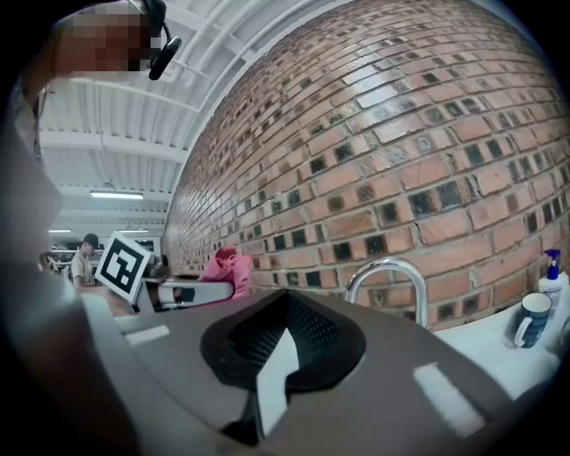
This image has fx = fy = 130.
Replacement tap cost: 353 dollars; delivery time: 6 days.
Please verify whether the lens is less than 80 cm from point column 241, row 239. Return a boolean. Answer: true
How far from the camera would you say the curved faucet located at column 386, row 264 is? Answer: Estimated at 18.4 cm.
how far away is point column 275, row 176 from the camera in this shot Answer: Somewhere near 44.9 cm.
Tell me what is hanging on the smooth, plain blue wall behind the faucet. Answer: The wall behind the faucet is not smooth and blue; it is brick, in reddish-tan and dark tones, and nothing is seen hanging on it.
What's the range from the camera to the cloth located at column 228, row 267? Answer: I'd estimate 17.8 cm.
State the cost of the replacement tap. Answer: 353 dollars
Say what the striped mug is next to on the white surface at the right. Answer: The striped mug is next to a white bottle with a blue pump top.
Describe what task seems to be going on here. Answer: Possibly work at a sink with a hand-held gripper
